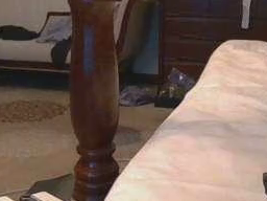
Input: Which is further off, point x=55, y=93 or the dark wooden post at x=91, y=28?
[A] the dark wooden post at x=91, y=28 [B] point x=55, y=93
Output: B
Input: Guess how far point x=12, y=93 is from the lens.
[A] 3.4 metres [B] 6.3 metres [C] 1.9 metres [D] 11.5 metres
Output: A
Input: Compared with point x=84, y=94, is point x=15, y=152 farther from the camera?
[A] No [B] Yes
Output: B
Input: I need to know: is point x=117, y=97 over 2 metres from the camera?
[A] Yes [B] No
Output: B
